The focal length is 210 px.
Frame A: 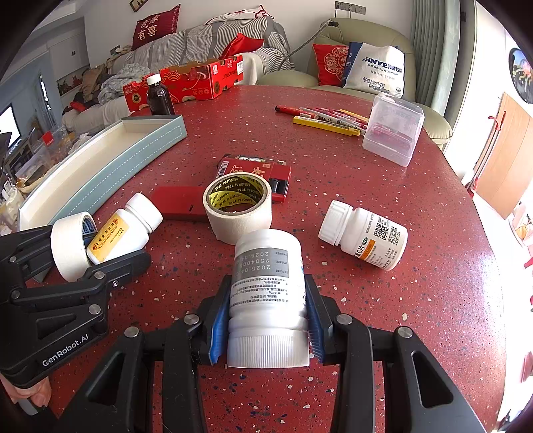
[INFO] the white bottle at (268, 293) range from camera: 9 centimetres
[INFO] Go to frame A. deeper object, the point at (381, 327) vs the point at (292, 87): the point at (292, 87)
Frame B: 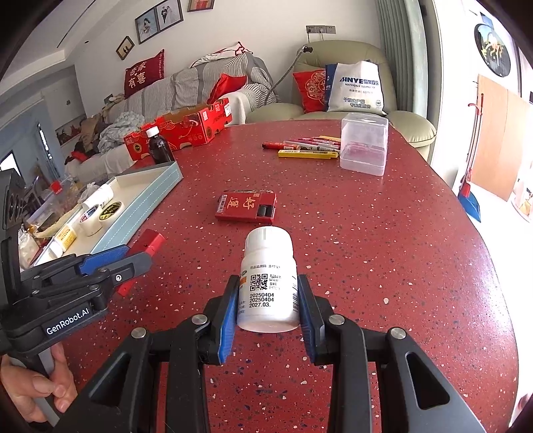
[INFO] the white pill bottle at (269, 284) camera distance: 10 centimetres
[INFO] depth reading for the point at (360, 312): 13 centimetres
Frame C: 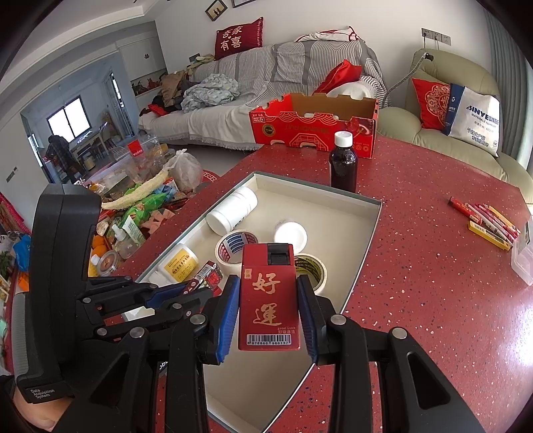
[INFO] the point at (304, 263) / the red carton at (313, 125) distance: 32 centimetres
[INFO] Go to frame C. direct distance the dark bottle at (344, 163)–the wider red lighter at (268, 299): 22 centimetres
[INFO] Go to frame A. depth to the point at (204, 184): 19 centimetres
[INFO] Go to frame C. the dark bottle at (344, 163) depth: 25 centimetres
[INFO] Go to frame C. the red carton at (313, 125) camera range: 38 centimetres
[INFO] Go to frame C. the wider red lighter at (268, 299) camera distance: 11 centimetres
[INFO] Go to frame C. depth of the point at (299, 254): 20 centimetres
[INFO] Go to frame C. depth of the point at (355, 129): 35 centimetres
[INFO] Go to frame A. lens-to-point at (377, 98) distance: 19 centimetres
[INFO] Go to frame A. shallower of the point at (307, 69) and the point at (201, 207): the point at (201, 207)
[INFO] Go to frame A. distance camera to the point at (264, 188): 14 centimetres
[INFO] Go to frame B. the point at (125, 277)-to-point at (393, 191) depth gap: 11 centimetres
